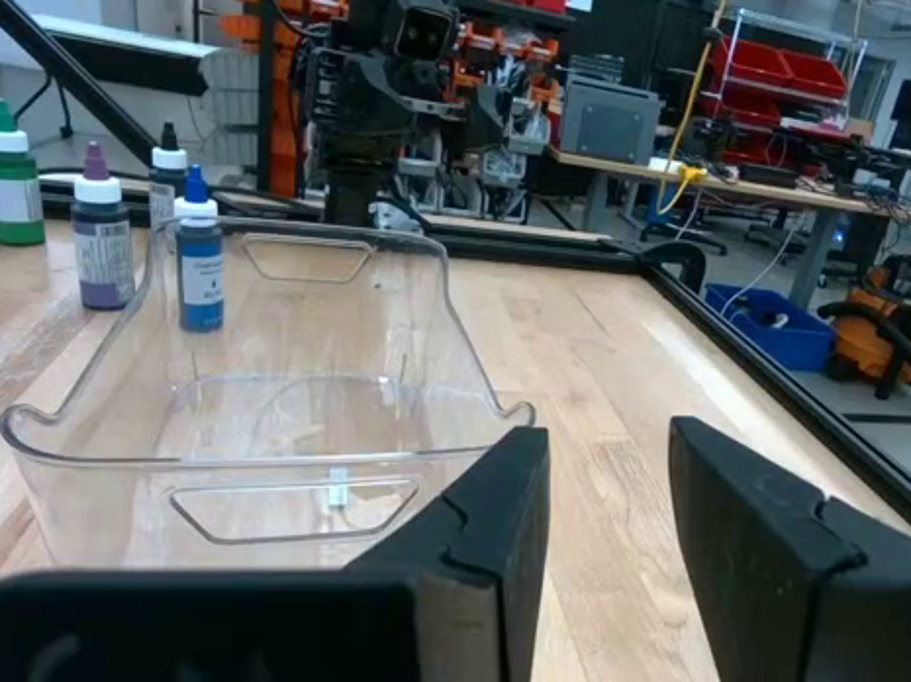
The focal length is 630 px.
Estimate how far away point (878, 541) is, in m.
0.064
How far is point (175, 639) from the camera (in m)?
0.036
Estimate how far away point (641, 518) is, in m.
0.361
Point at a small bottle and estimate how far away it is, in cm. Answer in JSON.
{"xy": [198, 232], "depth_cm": 44.0}
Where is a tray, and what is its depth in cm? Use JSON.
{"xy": [245, 445], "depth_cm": 35.5}
